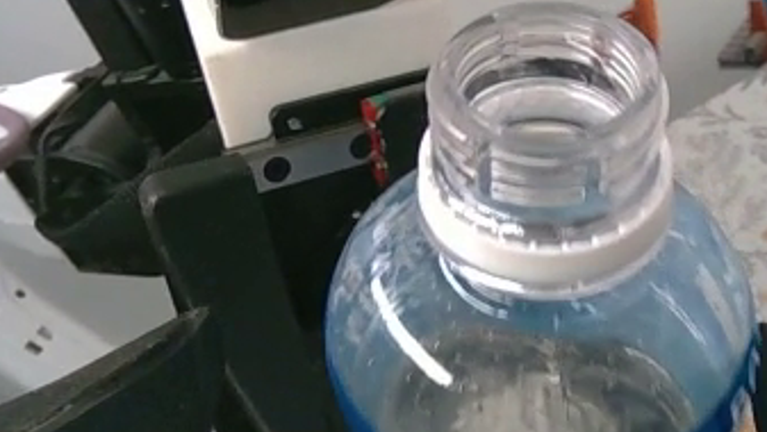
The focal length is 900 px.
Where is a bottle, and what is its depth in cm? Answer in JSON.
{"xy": [542, 330], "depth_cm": 11.8}
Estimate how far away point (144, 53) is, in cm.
27.2
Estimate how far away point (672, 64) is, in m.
0.93
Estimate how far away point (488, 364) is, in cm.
12.0
